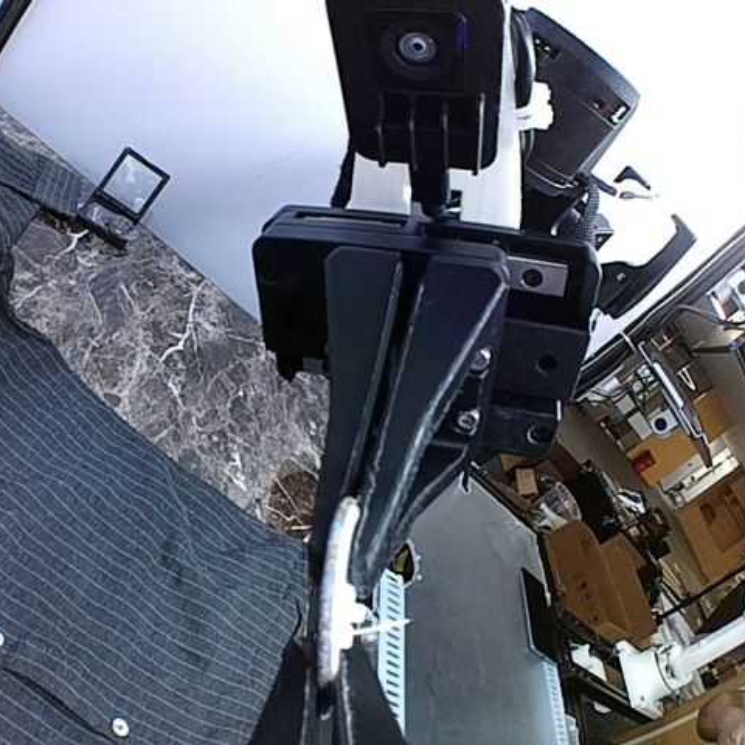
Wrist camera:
Query: How far are the pincers' tips from the cloth at [42, 582]? A rough figure will do.
Result: ~27 cm
